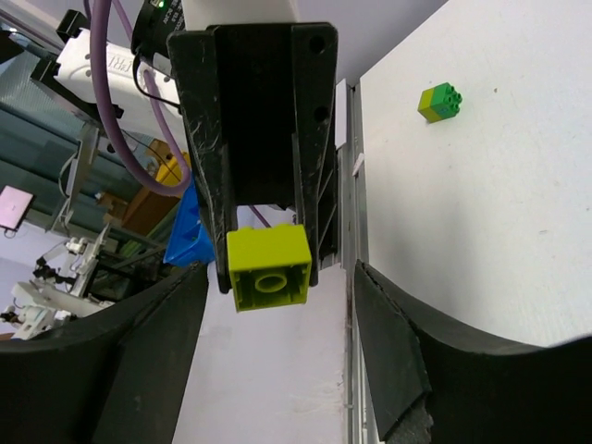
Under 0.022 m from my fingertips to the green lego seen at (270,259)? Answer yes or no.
yes
